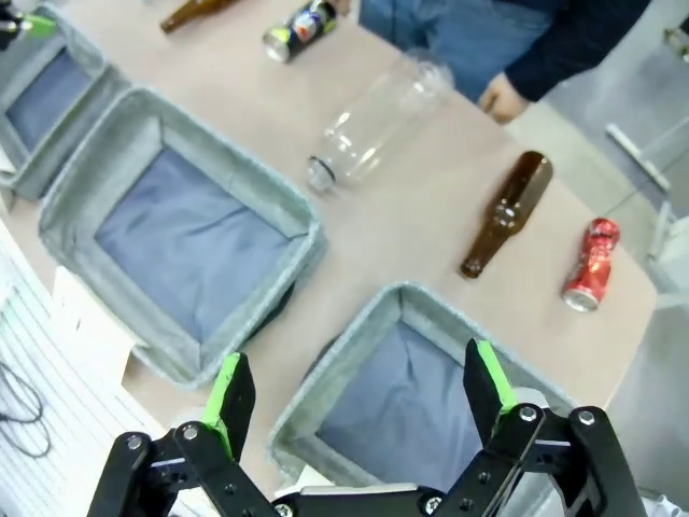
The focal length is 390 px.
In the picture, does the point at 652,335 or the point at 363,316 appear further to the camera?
the point at 652,335

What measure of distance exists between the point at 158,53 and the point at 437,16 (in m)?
0.47

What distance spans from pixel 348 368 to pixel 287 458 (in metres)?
0.12

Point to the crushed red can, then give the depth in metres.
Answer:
[589, 265], 0.458 metres

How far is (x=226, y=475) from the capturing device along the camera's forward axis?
0.261ft

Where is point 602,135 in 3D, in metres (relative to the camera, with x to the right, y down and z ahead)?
(1.316, -0.678, 1.659)

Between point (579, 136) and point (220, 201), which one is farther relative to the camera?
point (579, 136)

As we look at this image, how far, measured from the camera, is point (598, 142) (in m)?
1.64

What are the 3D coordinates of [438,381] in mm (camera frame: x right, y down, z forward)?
(105, 136, 438)

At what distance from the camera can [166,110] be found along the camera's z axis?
0.43 meters

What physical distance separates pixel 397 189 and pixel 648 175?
1926 mm

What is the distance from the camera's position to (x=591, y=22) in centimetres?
37.2

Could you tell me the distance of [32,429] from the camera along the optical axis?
0.49 meters

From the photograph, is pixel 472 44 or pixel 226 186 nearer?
pixel 226 186

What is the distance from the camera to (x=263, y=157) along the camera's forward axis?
0.49m

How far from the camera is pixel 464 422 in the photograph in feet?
1.41

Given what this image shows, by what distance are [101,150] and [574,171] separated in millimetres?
1819

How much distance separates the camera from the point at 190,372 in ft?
1.25
